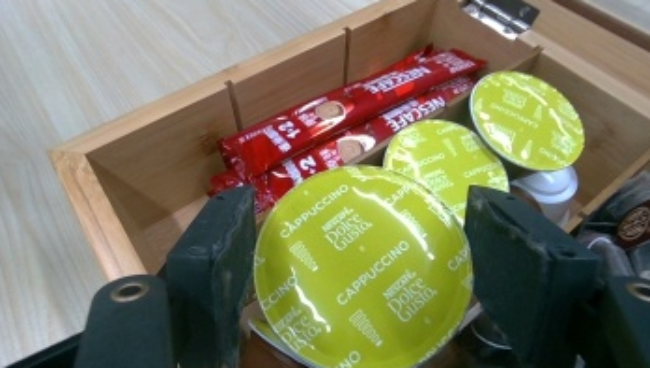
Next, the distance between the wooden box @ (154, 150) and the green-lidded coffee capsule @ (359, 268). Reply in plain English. The actual distance between the wooden box @ (154, 150) and the green-lidded coffee capsule @ (359, 268) is close to 5.3 in.
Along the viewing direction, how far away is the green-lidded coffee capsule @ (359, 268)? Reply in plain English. The camera sees the green-lidded coffee capsule @ (359, 268) at a depth of 3.3 in.
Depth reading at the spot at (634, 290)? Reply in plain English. From where the picture was taken, the spot at (634, 290) is about 2.4 in away.
